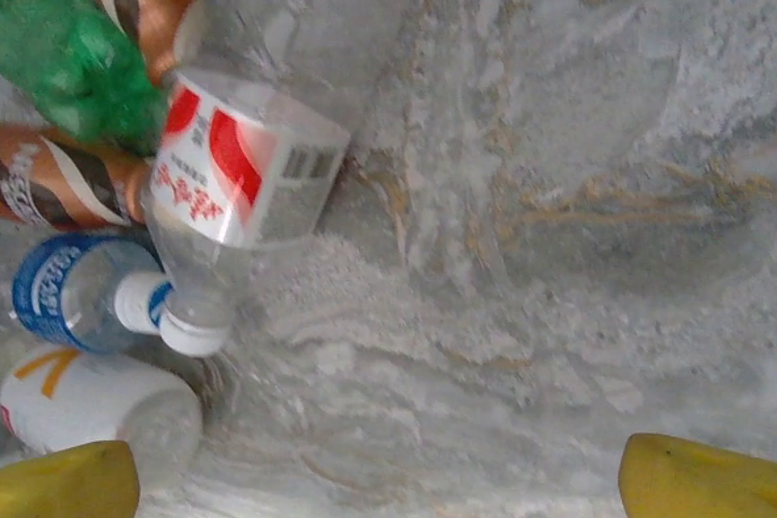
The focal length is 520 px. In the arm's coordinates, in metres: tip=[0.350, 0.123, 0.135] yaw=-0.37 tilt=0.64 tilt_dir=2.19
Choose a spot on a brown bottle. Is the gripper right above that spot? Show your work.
Brown bottle: pixel (20, 172)
Going straight down, the gripper lands at: (543, 330)
Gap right in the image ≈ -0.247 m
Gap up in the image ≈ 0.069 m
Image right, in the arm's axes = (cos(yaw), sin(yaw)) = (cos(-0.37), sin(-0.37)) = (0.932, -0.362)
Image up, in the arm's axes = (-sin(yaw), cos(yaw)) = (0.362, 0.932)
Move = gap right * image right + gap up * image up = -0.247 * (0.932, -0.362) + 0.069 * (0.362, 0.932) = (-0.205, 0.154) m
New position = tip + move = (0.350, 0.123) + (-0.205, 0.154) = (0.145, 0.277) m
Distance to move = sqrt((-0.205)^2 + 0.154^2) = 0.256 m
Lined up (within 0.02 m)? 0.256 >= 0.02, so no
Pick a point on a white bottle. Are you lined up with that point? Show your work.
White bottle: pixel (61, 399)
Going straight down, the gripper lands at: (543, 330)
Gap right in the image ≈ -0.225 m
Gap up in the image ≈ -0.047 m
Image right, in the arm's axes = (cos(yaw), sin(yaw)) = (cos(-0.37), sin(-0.37)) = (0.932, -0.362)
Image up, in the arm's axes = (-sin(yaw), cos(yaw)) = (0.362, 0.932)
Move = gap right * image right + gap up * image up = -0.225 * (0.932, -0.362) + (-0.047) * (0.362, 0.932) = (-0.227, 0.038) m
New position = tip + move = (0.350, 0.123) + (-0.227, 0.038) = (0.123, 0.161) m
Distance to move = sqrt((-0.227)^2 + 0.038^2) = 0.230 m
Lined up (within 0.02 m)? 0.230 >= 0.02, so no
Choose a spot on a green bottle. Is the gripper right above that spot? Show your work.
Green bottle: pixel (44, 32)
Going straight down, the gripper lands at: (543, 330)
Gap right in the image ≈ -0.218 m
Gap up in the image ≈ 0.134 m
Image right, in the arm's axes = (cos(yaw), sin(yaw)) = (cos(-0.37), sin(-0.37)) = (0.932, -0.362)
Image up, in the arm's axes = (-sin(yaw), cos(yaw)) = (0.362, 0.932)
Move = gap right * image right + gap up * image up = -0.218 * (0.932, -0.362) + 0.134 * (0.362, 0.932) = (-0.155, 0.204) m
New position = tip + move = (0.350, 0.123) + (-0.155, 0.204) = (0.195, 0.327) m
Distance to move = sqrt((-0.155)^2 + 0.204^2) = 0.256 m
Lined up (within 0.02 m)? 0.256 >= 0.02, so no
